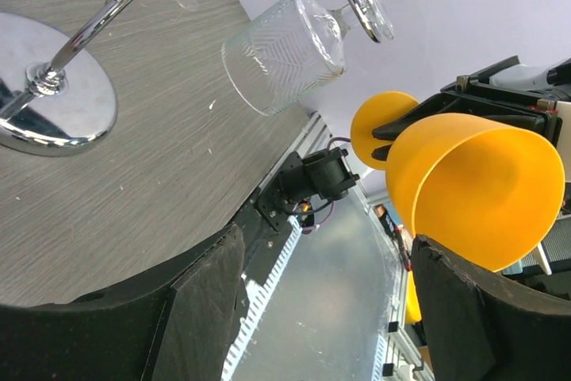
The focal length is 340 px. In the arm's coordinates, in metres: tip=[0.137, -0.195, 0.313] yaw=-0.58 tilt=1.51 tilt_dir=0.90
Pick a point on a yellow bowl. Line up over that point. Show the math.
Yellow bowl: pixel (474, 168)
Going straight down, the gripper lands at: (29, 325)
Gap right in the picture ≈ 0.089 m
Gap up in the picture ≈ 0.070 m
Picture right, in the arm's axes = (cos(yaw), sin(yaw)) = (cos(-0.58), sin(-0.58)) = (0.836, -0.548)
Picture up, in the arm's axes = (-sin(yaw), cos(yaw)) = (0.548, 0.836)
Move = gap right * picture right + gap up * picture up = 0.089 * (0.836, -0.548) + 0.070 * (0.548, 0.836) = (0.113, 0.010) m
Target = tip + move = (0.137, -0.195) + (0.113, 0.010) = (0.250, -0.185) m
Length of the move = sqrt(0.113^2 + 0.010^2) = 0.113 m
Lined up to begin with (within 0.02 m)? 0.113 >= 0.02, so no
